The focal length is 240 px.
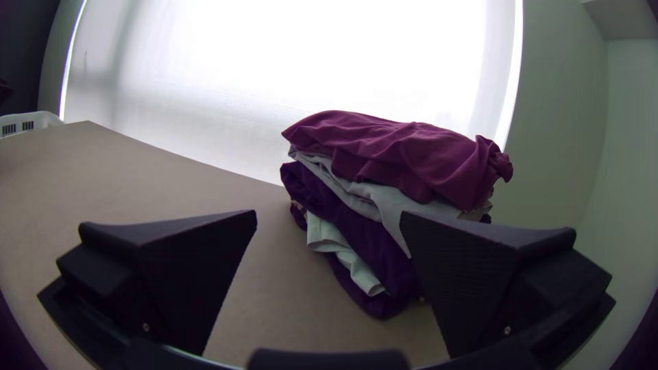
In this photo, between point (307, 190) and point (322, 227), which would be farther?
point (307, 190)

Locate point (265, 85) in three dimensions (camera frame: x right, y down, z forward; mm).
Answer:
(-176, -196, 611)

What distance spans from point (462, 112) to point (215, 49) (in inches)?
30.00

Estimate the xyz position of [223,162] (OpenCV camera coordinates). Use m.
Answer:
(-0.320, 0.017, 0.659)

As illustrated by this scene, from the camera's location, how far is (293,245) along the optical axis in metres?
0.337

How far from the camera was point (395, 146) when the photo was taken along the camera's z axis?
0.242 m

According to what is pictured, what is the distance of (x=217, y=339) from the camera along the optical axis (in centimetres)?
14.5

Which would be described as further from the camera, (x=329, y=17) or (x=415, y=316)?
(x=329, y=17)

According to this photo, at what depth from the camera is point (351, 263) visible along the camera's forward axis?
10.91 inches

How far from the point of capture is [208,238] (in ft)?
0.223

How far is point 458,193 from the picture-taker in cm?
19.5

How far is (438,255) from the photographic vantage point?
0.072 m

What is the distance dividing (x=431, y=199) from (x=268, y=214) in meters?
0.293

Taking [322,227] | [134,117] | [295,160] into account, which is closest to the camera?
[322,227]

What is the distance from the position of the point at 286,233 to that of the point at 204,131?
46.0 cm

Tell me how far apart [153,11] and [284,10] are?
0.514 metres

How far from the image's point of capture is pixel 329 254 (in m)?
0.321

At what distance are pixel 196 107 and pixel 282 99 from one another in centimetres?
27.5

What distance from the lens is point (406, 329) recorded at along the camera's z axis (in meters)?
0.207

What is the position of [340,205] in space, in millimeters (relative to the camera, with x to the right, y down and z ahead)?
(15, 63, 304)

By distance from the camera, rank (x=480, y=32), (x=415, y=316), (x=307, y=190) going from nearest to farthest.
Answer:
1. (x=415, y=316)
2. (x=307, y=190)
3. (x=480, y=32)

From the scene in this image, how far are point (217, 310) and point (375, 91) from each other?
61.9 cm

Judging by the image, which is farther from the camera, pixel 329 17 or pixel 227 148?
pixel 227 148
